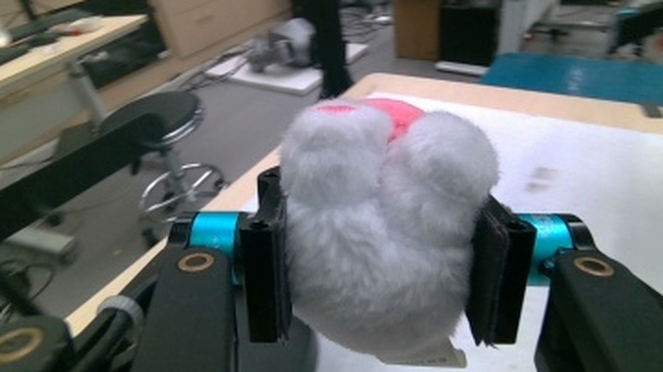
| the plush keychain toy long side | 5.8 cm |
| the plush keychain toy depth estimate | 7.9 cm |
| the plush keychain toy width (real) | 3.9 cm |
